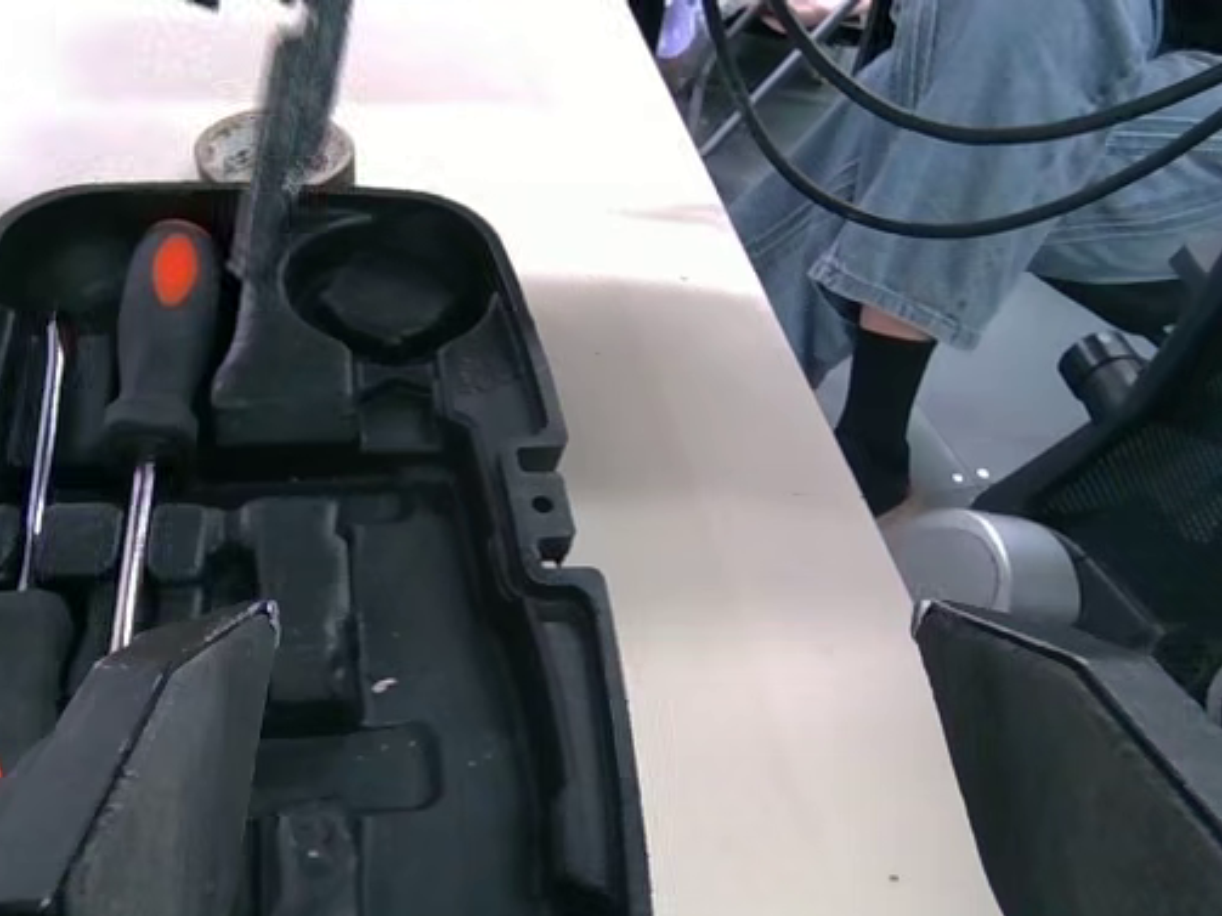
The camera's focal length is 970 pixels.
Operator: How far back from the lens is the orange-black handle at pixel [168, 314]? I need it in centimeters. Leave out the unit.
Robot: 24.4
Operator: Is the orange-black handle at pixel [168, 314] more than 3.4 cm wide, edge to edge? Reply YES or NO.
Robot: NO.
